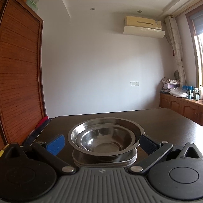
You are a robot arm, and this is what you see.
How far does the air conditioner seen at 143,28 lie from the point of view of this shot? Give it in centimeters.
171.5

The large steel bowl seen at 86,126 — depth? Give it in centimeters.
25.7

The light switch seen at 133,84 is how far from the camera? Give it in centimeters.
211.8

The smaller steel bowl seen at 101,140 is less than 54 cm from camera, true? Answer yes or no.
yes

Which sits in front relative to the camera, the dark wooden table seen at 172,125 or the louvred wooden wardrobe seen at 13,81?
dark wooden table

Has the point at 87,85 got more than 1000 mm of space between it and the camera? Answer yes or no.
yes

